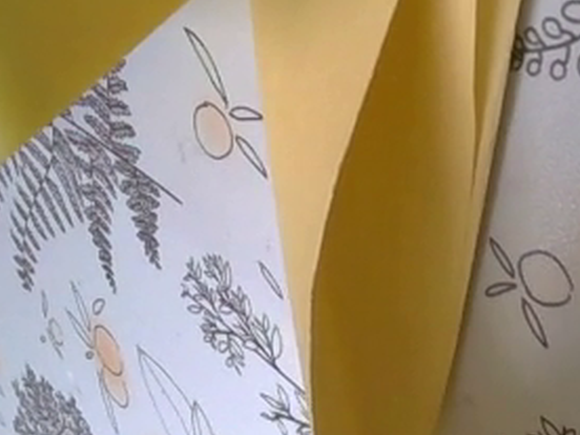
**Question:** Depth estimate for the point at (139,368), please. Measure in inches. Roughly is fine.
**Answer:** 6

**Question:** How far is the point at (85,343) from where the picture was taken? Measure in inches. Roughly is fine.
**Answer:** 7

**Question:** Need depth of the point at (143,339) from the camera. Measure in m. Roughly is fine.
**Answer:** 0.15

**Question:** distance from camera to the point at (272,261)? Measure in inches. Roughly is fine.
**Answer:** 4

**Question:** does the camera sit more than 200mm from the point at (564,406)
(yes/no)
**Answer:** No.

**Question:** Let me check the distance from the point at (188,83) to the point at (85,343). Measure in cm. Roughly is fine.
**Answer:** 8

